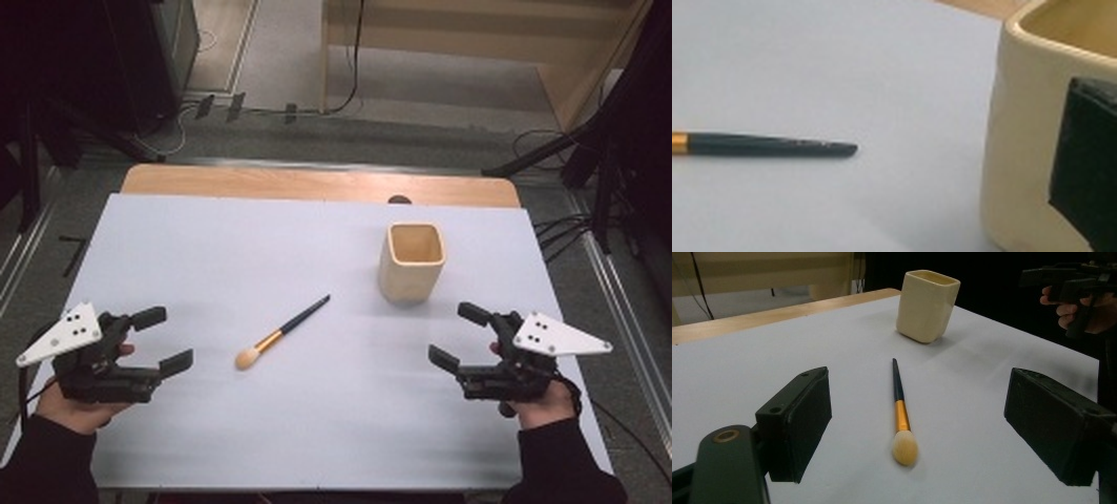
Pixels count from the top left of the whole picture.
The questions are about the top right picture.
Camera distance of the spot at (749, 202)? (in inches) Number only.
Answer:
11.6
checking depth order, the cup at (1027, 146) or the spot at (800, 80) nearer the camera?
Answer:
cup at (1027, 146)
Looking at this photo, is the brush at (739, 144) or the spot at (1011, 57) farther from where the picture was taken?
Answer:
brush at (739, 144)
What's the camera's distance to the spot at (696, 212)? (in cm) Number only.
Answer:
28.7
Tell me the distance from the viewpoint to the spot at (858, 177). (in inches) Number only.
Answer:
12.4
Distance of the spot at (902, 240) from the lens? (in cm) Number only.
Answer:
27.5
